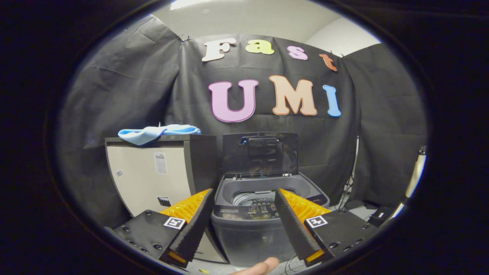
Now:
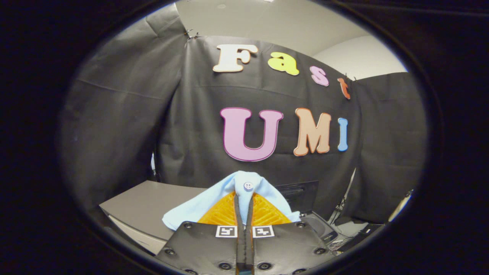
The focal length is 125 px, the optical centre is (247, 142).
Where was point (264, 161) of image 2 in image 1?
[246, 121]
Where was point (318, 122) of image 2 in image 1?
[297, 87]
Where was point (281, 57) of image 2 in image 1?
[257, 43]
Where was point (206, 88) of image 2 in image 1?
[199, 74]
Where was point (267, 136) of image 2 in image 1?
[246, 99]
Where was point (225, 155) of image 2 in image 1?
[214, 119]
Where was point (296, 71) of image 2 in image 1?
[271, 51]
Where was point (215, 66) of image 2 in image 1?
[203, 58]
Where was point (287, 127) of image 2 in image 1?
[265, 92]
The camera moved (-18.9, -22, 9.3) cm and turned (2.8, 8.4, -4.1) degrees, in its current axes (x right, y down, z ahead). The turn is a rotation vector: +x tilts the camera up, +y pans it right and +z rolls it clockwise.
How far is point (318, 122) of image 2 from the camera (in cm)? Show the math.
Same point in image 1: (297, 87)
Lens distortion: too large to triangulate
Depth by eye: about 68.9 cm
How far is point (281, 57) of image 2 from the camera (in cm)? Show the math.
Same point in image 1: (257, 43)
Lens distortion: too large to triangulate
Depth by eye: about 65.3 cm
